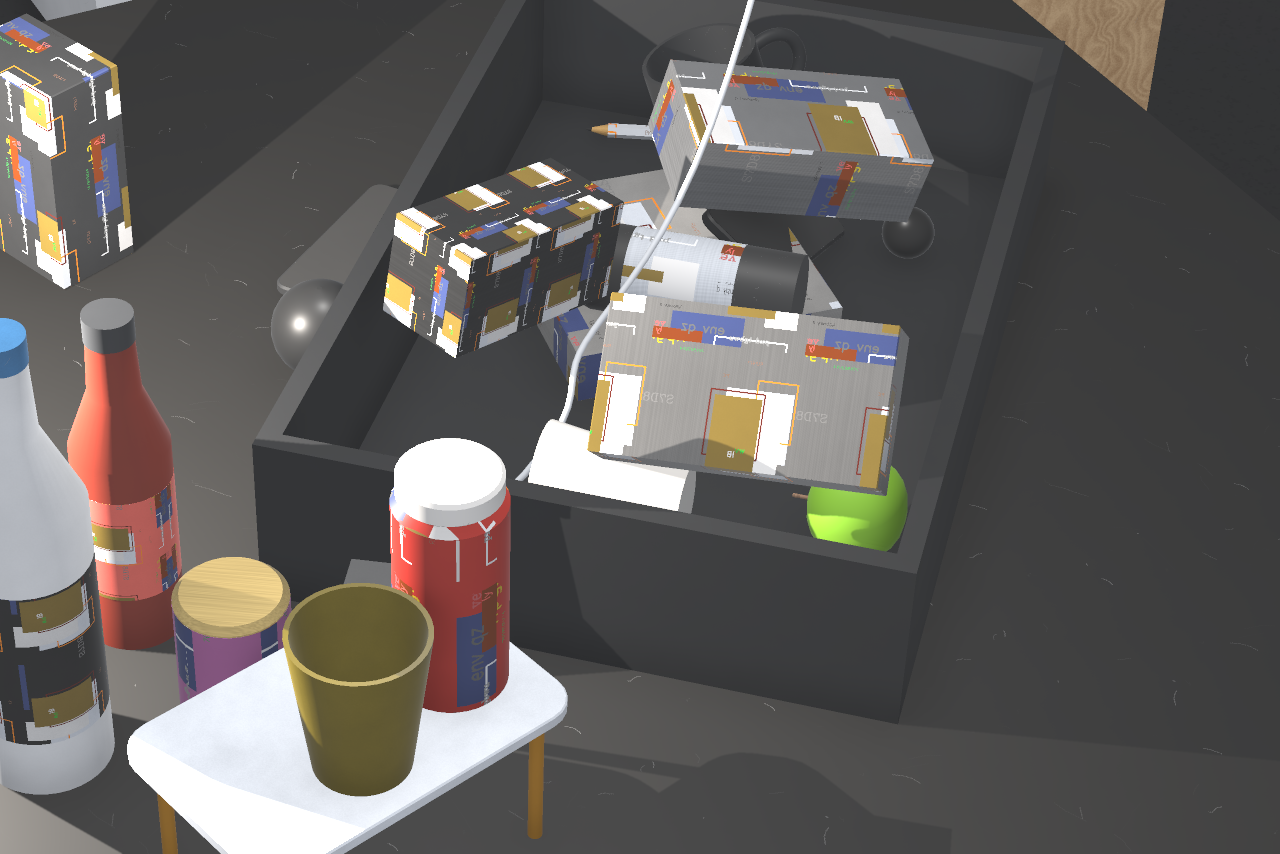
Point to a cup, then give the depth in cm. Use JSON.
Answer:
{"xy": [359, 716], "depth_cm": 152.7}

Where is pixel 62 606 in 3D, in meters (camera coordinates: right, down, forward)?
(-0.315, 0.098, 1.629)

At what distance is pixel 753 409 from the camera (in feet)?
5.851

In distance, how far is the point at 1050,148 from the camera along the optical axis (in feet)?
7.430

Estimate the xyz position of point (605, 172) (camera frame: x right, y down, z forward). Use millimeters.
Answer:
(-26, -188, 2213)

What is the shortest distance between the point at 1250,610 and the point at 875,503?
0.247 meters

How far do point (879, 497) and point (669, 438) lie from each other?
0.474ft

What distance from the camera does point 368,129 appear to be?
2.252 meters

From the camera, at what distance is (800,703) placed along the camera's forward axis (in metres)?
1.788

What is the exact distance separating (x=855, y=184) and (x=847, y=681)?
1.408 ft

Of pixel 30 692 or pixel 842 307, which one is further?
pixel 842 307

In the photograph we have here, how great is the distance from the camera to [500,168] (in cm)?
219.4

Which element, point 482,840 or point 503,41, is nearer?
point 482,840

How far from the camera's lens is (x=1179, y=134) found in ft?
11.291

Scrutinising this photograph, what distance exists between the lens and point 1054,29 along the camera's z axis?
316.7 cm

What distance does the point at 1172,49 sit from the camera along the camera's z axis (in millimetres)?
3585

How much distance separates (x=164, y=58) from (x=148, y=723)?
842 mm

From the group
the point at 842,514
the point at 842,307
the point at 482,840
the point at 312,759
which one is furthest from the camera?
the point at 842,307
